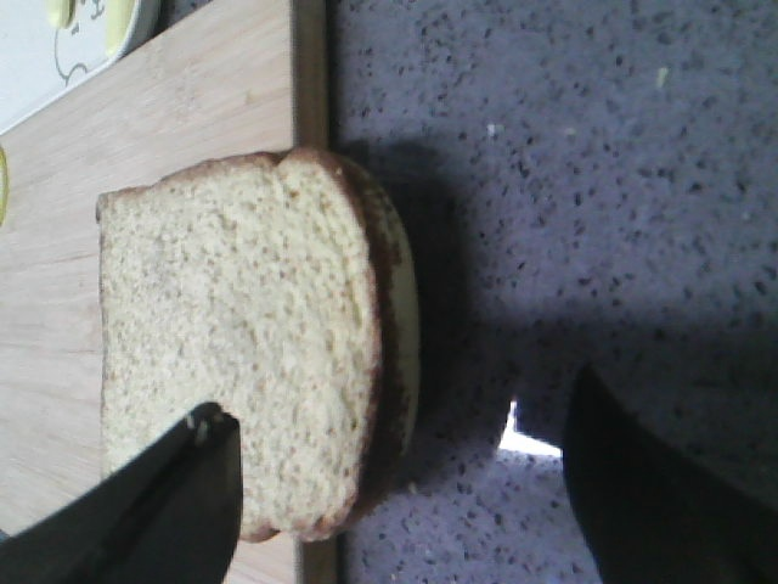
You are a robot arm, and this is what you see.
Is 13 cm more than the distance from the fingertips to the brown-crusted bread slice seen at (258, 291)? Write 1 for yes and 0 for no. 1
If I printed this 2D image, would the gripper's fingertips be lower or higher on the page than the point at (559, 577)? higher
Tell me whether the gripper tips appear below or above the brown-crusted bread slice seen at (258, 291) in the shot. below
